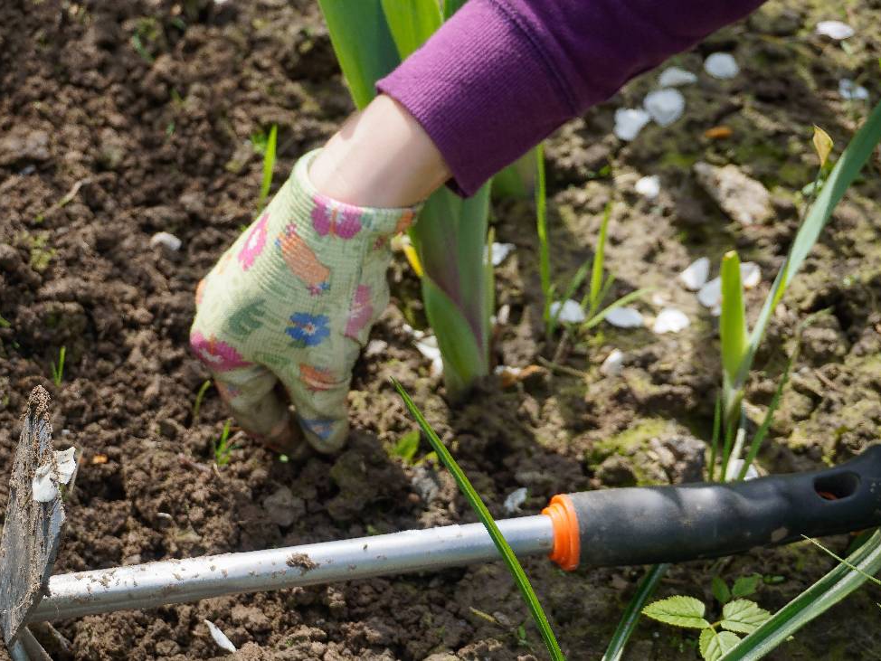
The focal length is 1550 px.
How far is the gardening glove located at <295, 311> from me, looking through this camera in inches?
Around 29.3 inches.
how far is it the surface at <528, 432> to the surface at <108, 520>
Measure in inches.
They're about 9.1 inches apart.
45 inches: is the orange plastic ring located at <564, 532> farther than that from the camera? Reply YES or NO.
NO
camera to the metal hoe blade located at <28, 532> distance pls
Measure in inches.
Approximately 26.2 inches.
